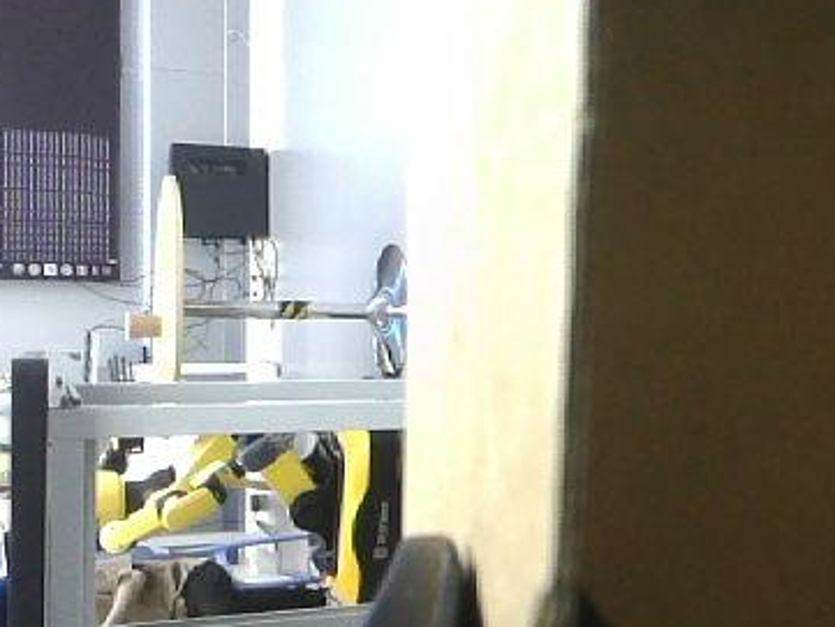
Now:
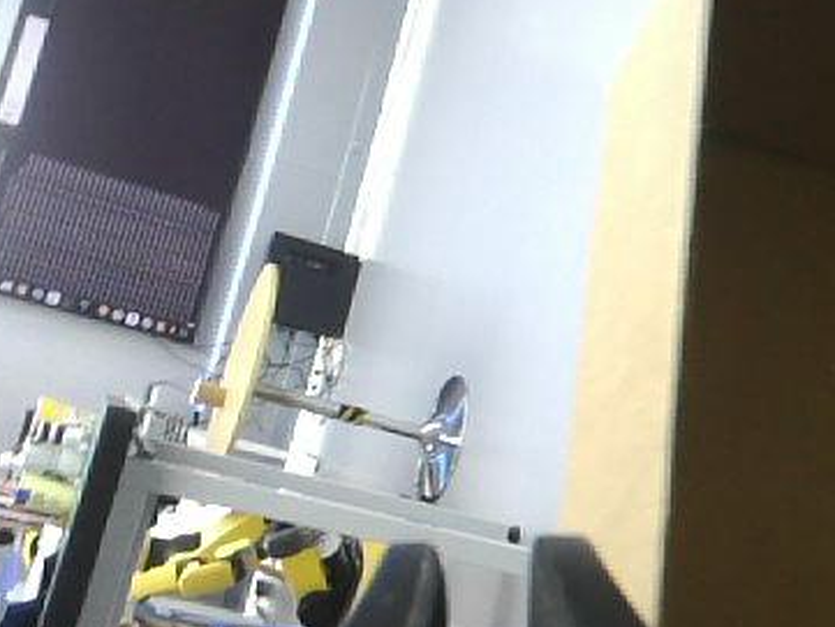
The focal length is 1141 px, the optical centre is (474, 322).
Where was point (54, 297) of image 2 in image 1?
out of view
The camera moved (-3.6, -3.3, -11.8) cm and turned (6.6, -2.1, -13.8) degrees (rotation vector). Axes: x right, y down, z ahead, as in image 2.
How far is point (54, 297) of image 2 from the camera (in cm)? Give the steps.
Match in image 1: out of view, so can't triangulate
Estimated depth ≈ 382.9 cm
